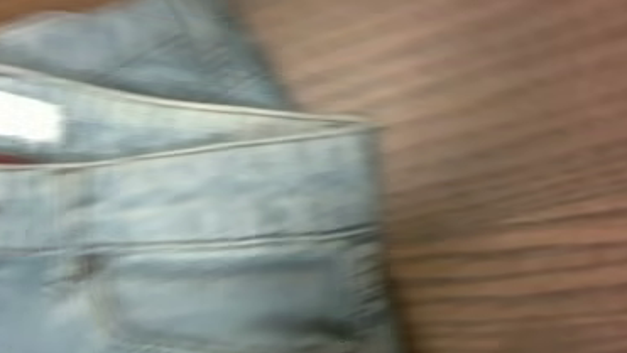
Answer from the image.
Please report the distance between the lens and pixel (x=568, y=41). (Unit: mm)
233
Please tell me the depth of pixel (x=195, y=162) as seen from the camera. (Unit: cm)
22.1
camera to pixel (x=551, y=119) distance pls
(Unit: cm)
23.2
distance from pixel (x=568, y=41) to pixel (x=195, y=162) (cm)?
15.3
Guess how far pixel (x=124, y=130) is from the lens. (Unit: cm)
22.3
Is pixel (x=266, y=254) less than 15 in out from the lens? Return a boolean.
true
